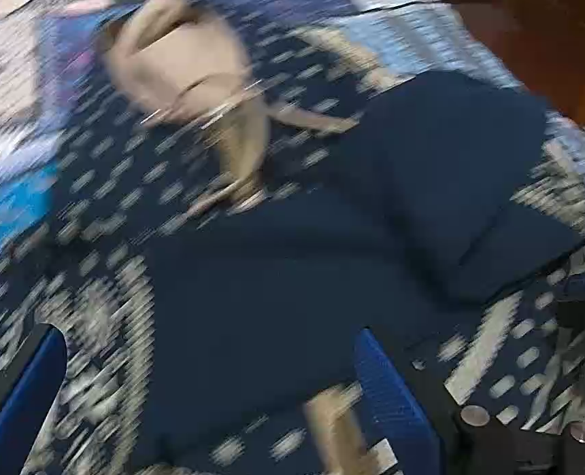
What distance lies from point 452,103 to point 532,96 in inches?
3.32

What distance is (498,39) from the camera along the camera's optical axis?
161.2 cm

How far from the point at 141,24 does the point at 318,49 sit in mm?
168

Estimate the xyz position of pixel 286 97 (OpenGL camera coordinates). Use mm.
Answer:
(-2, 112, -322)

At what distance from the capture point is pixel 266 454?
7.84 inches

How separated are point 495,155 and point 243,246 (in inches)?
7.92

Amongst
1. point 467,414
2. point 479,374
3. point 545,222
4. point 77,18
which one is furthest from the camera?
point 77,18

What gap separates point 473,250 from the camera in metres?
0.26

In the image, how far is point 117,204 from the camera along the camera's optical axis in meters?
0.29

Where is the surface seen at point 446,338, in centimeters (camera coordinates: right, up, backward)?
(9.1, -5.8, -22.7)

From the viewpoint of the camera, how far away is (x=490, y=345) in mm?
220

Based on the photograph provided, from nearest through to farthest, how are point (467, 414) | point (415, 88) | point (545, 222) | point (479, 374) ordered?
point (467, 414) → point (479, 374) → point (545, 222) → point (415, 88)

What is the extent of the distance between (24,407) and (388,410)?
8.3 cm

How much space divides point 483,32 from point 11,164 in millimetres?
1970

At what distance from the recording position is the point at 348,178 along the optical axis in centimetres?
30.0

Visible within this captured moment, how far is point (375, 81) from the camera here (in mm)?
360

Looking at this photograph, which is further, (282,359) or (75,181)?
(75,181)

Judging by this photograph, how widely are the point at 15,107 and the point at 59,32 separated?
0.470 ft

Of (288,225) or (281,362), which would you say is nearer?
(281,362)

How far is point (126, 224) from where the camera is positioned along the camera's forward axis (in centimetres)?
28.8

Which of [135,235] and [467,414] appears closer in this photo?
[467,414]

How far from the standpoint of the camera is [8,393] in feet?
0.22

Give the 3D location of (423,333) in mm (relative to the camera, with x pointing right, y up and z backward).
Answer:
(78, -55, -231)
